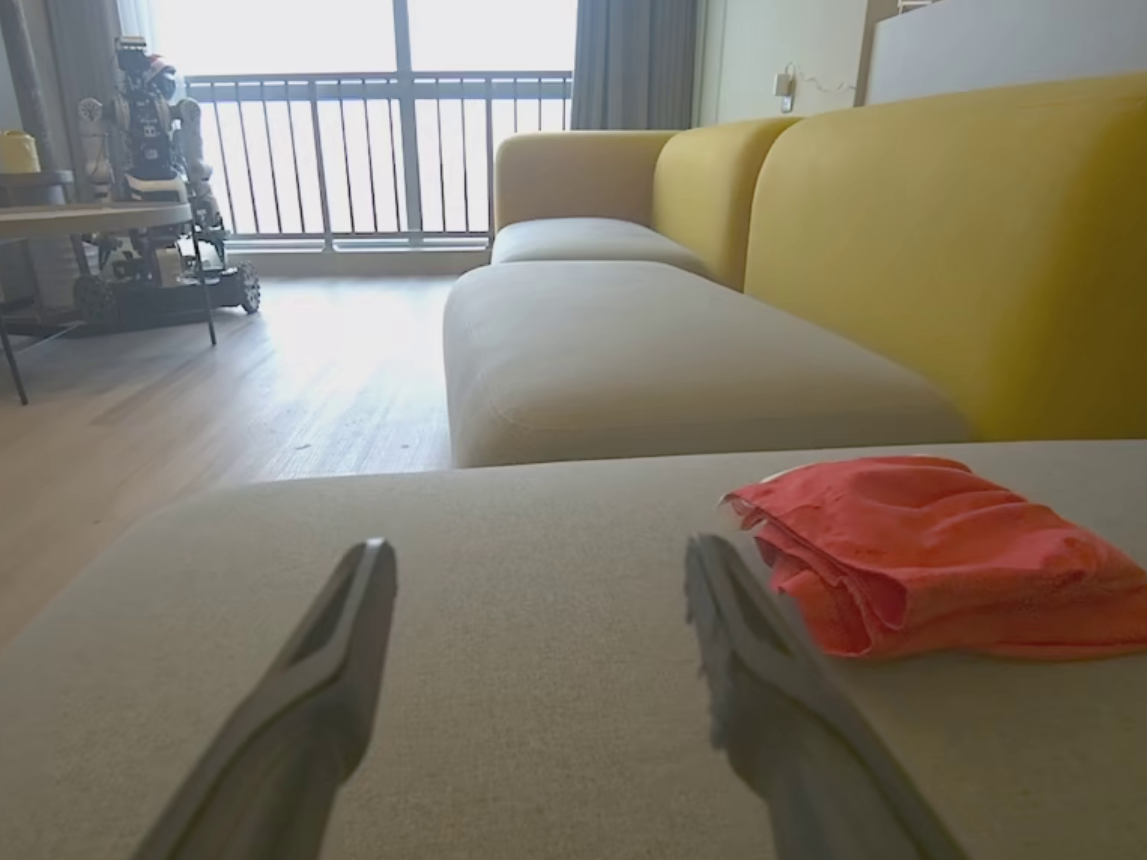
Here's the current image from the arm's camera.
Teleop here, how wide is the red garment near (x=926, y=564) so I can set the jaws in centimeters?

16.0 cm

Distance from the red garment near (x=926, y=564) to the cushion near (x=578, y=236) in centimeters?

193.6 cm

depth of the yellow backrest near (x=1080, y=241)
Measure in centimeters.

73.2 cm

Which one is more distant from the lens: the cushion near (x=578, y=236) or the red garment near (x=926, y=564)?

The cushion

